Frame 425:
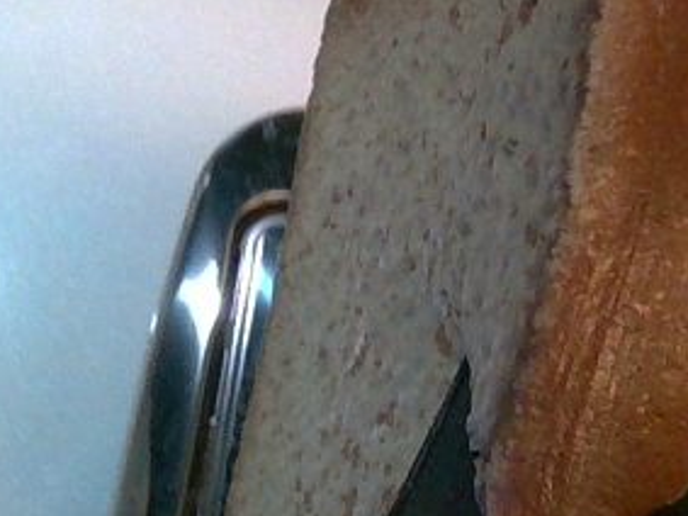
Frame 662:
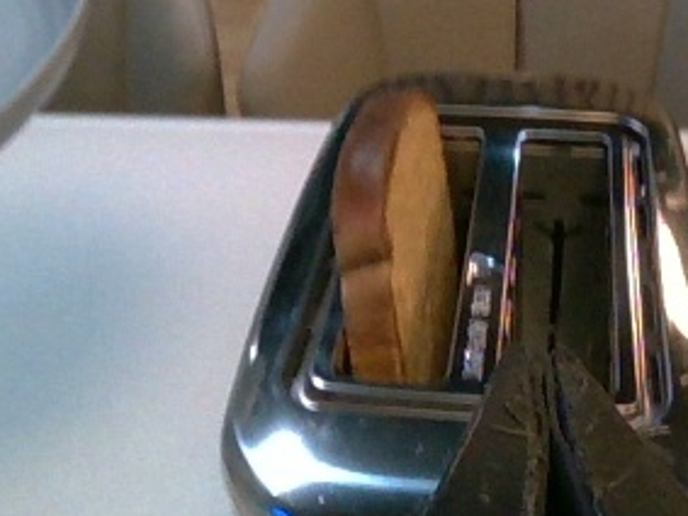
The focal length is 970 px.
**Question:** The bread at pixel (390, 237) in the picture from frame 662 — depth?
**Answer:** roughly 31.6cm

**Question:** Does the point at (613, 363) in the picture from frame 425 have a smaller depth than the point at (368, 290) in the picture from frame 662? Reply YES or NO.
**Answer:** YES

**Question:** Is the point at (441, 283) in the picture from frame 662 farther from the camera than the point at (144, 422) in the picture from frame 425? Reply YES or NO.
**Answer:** YES

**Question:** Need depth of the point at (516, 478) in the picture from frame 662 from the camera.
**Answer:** roughly 7.9cm

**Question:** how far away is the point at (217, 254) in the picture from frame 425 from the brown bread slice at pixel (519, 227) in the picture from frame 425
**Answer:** roughly 22.3cm

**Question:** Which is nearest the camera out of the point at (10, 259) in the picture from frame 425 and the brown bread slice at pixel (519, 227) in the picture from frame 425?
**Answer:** the brown bread slice at pixel (519, 227) in the picture from frame 425

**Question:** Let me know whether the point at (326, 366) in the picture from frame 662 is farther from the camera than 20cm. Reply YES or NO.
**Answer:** YES

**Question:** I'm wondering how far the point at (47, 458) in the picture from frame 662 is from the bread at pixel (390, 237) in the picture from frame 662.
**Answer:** roughly 31.0cm

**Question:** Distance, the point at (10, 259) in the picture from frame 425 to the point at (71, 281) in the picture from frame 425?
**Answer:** roughly 3.2cm

